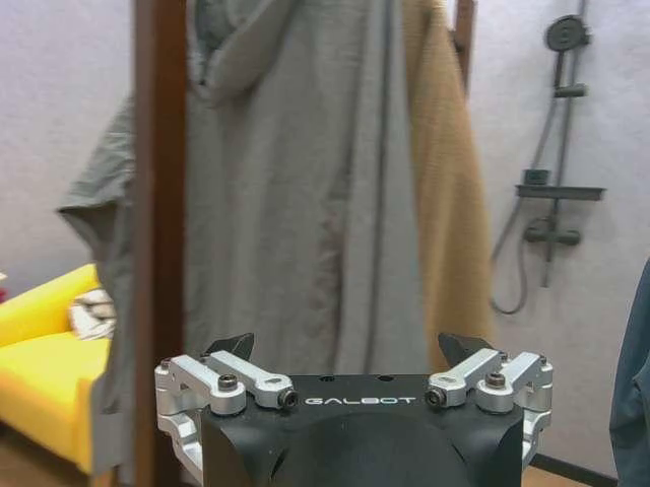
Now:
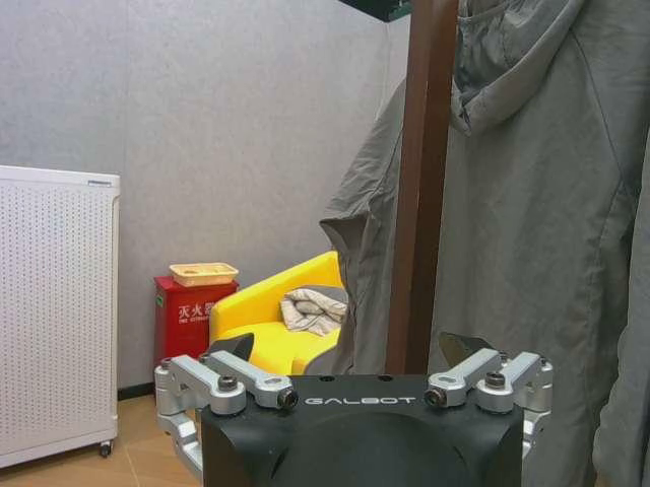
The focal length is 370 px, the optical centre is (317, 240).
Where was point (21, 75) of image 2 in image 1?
out of view
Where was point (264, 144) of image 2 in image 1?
[36, 116]
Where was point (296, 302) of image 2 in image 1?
[90, 306]
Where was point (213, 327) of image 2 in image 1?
out of view
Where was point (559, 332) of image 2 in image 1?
[302, 322]
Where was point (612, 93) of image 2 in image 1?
[333, 68]
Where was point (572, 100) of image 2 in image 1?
[303, 73]
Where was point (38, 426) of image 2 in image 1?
out of view
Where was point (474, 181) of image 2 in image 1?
[222, 160]
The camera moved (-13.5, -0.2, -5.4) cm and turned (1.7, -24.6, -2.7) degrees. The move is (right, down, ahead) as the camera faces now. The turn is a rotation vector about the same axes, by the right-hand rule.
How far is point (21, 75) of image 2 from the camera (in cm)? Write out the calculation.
Same point in image 1: out of view, so can't triangulate
Depth by eye ~ 135.8 cm
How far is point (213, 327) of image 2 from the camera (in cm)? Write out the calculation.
Same point in image 1: out of view, so can't triangulate
Depth by eye ~ 169.2 cm
